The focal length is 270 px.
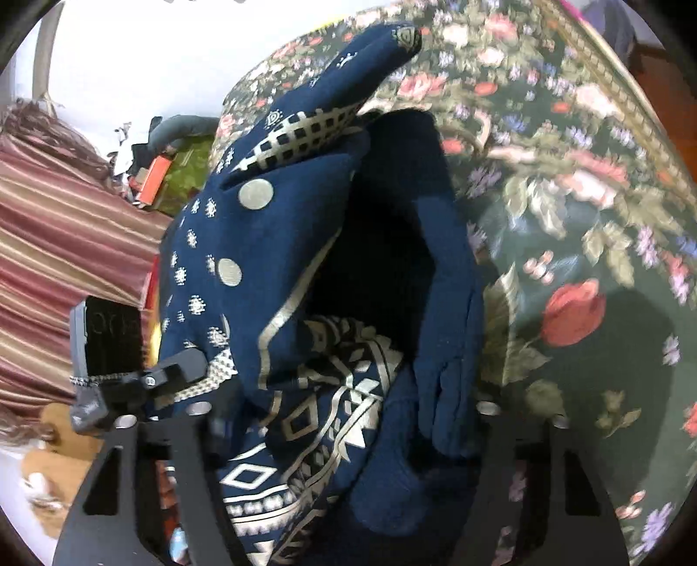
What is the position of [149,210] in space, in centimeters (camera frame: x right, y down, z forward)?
(-129.2, -52.3, 142.2)

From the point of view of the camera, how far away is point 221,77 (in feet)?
3.248

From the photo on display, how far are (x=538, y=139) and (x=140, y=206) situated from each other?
6.538 feet

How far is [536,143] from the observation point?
14.5 cm

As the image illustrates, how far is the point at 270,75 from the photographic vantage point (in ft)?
1.316

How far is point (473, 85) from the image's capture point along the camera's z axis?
0.213 meters

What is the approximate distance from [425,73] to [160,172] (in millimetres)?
1456

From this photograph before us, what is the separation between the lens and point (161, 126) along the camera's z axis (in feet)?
3.530

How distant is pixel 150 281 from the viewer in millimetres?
1032

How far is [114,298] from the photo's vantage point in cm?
131.0

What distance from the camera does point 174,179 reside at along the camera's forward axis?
1.211 m

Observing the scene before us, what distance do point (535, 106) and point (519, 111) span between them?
22mm

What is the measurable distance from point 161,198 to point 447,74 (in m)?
1.652

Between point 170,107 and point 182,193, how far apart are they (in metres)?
0.586

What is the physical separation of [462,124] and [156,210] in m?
1.903

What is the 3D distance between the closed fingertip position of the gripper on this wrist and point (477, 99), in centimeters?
28.4

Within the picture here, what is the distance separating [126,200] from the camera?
134.7 cm

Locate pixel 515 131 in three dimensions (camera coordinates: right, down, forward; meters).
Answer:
(0.149, -0.133, 0.163)

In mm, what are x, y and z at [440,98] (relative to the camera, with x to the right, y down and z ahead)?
(109, -205, 224)
